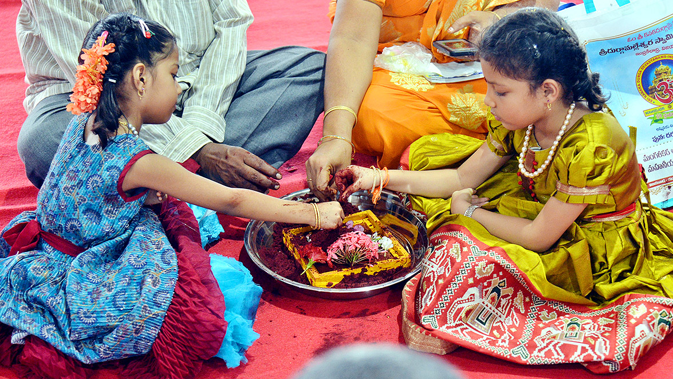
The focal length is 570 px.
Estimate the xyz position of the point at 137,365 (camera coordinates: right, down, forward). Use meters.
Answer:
(-0.63, 0.56, 1.81)

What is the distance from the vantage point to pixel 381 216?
2.43m

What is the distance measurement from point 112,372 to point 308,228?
0.86m

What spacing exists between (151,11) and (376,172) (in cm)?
131

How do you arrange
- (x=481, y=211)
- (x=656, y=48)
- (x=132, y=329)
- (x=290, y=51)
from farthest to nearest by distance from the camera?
(x=290, y=51), (x=656, y=48), (x=481, y=211), (x=132, y=329)

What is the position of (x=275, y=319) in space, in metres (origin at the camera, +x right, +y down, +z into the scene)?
(-0.22, 0.46, 2.03)

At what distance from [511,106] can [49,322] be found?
1.60m

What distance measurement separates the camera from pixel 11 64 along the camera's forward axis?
4117mm

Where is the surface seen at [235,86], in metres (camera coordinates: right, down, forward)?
(-0.49, -0.50, 2.77)

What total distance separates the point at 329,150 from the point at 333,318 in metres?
0.69

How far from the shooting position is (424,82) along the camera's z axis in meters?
2.73

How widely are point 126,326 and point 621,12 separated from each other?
2.29 metres

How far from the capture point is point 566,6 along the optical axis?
266 centimetres

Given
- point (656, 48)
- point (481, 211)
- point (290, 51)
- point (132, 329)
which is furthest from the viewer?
point (290, 51)

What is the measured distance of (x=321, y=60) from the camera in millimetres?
3000

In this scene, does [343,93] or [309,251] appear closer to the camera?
[309,251]

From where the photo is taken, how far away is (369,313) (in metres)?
2.04

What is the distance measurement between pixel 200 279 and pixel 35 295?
1.65ft

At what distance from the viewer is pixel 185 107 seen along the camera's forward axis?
2.58m

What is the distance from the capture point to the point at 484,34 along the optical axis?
187 cm

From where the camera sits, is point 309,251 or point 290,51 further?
point 290,51

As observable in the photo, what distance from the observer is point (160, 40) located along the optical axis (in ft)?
6.10

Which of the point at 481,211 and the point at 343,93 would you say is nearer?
the point at 481,211
